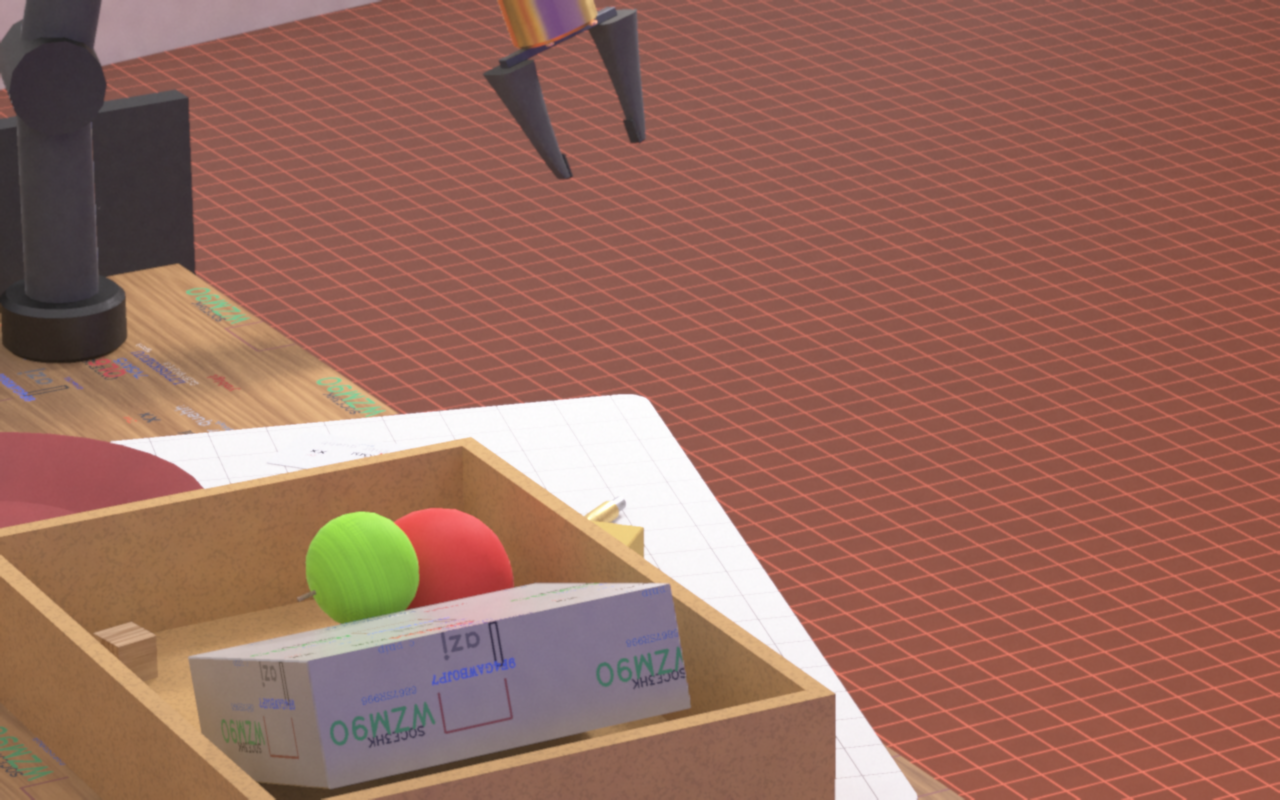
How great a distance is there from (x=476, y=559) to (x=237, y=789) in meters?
0.31

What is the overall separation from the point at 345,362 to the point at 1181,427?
794 mm

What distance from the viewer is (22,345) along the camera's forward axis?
3304 millimetres

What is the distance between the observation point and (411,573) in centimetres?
277.8

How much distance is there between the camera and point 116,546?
2.88 metres

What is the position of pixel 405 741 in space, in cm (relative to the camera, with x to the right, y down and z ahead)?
(-11.3, 16.4, 260.4)

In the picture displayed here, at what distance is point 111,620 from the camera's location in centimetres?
288.7

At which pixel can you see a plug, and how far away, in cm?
(607,510), 304.1 cm

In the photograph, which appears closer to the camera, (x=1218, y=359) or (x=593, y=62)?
(x=1218, y=359)

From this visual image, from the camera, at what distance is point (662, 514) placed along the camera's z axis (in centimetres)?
306.2

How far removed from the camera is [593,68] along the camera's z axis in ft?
19.66

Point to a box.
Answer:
[442,682]

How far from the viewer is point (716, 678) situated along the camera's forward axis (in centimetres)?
273.0

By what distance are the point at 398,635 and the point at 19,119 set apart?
74.5cm

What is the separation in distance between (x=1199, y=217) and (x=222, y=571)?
8.918 ft

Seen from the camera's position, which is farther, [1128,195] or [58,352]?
[1128,195]

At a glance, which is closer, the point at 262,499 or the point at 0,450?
the point at 262,499

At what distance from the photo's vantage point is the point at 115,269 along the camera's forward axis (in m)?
3.46

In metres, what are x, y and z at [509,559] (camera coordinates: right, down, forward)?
(-0.070, 0.086, 2.928)
